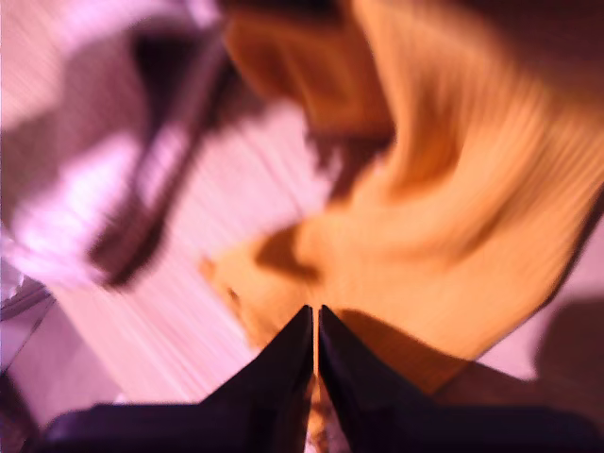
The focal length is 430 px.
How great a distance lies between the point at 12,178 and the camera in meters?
0.251

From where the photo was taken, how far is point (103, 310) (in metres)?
0.192

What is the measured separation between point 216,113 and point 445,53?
122mm

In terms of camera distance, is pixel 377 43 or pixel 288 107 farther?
pixel 288 107

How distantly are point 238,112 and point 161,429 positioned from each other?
16.2 cm

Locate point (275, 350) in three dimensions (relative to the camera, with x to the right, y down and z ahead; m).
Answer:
(-0.008, 0.028, 0.099)

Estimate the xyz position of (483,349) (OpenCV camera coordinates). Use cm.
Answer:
(5.1, 3.5, 12.5)

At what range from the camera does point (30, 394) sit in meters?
1.264

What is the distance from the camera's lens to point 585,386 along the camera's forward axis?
0.113 metres

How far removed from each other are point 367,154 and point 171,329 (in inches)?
4.14

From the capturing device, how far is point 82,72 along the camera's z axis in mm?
184

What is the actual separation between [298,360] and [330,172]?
88 mm

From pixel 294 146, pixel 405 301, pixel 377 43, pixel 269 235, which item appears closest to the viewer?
pixel 377 43

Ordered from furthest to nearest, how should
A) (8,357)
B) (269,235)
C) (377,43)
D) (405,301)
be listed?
(8,357) → (269,235) → (405,301) → (377,43)

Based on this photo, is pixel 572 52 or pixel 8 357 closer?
pixel 572 52

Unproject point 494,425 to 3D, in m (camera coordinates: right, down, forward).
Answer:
(0.023, 0.025, 0.054)

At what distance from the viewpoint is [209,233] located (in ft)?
0.592

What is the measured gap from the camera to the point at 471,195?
4.60 inches

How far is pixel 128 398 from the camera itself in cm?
17.2

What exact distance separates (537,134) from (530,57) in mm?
55

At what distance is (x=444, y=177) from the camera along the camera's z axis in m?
0.121

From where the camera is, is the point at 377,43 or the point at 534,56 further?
the point at 534,56

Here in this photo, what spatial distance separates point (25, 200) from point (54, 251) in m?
0.044
